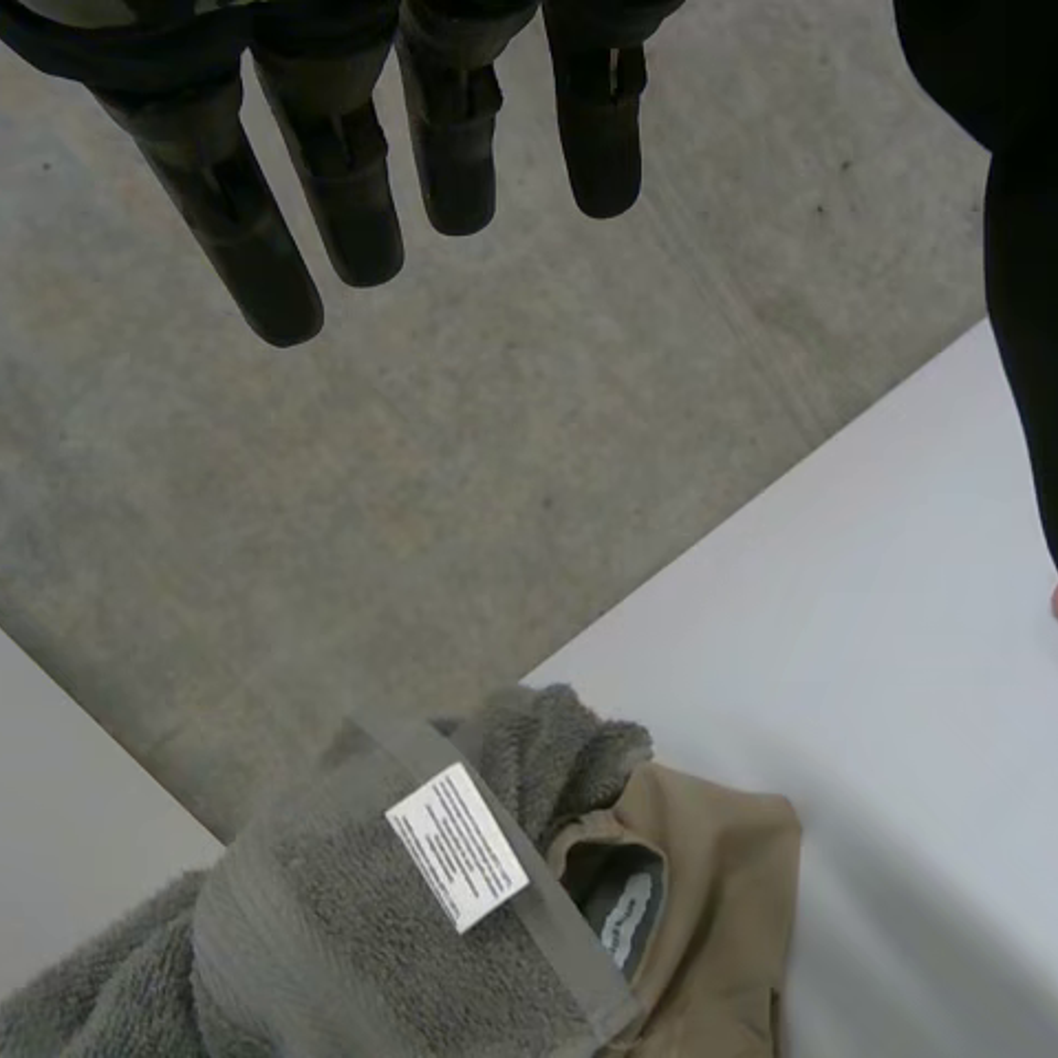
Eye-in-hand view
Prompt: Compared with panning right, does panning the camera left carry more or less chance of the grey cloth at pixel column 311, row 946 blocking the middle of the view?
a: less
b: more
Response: b

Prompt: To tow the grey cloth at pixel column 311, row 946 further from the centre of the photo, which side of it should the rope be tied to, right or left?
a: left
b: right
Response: a

